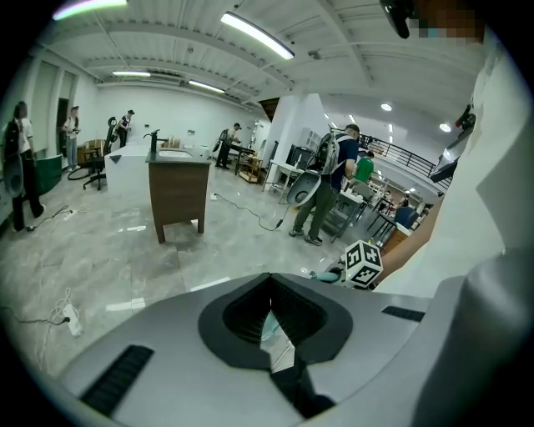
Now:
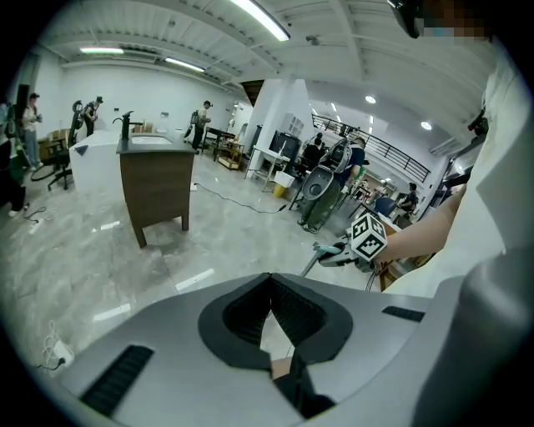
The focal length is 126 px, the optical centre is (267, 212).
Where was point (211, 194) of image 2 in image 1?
[229, 204]
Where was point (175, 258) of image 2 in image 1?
[187, 255]
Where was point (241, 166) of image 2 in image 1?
[260, 179]
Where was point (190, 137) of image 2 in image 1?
[215, 153]
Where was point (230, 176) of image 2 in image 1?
[249, 188]
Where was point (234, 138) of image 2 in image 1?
[253, 153]
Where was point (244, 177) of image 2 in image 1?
[262, 189]
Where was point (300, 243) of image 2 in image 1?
[309, 253]
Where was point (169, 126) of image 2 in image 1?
[195, 143]
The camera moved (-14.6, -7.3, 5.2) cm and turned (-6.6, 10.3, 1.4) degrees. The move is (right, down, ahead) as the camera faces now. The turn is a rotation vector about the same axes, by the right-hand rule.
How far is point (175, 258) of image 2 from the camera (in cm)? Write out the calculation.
Same point in image 1: (187, 255)
Lens distortion: too large to triangulate
Depth by eye ≈ 82.0 cm
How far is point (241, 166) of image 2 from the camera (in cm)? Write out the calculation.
Same point in image 1: (260, 179)
Lens distortion: small
Without the rotation = (260, 179) rotated by (6.6, -10.3, -1.4) degrees = (235, 162)
Disparity in x = 235 - 241 = -6 px, too small to triangulate
Depth by eye ≈ 329.9 cm
